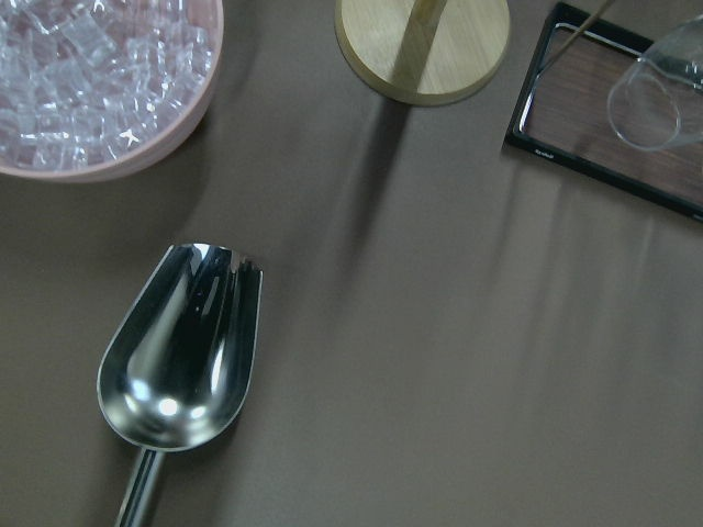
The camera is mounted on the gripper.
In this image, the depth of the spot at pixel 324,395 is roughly thirty-eight centimetres.
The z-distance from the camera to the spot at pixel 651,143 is forty-three centimetres.
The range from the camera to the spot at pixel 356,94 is forty-two centimetres.
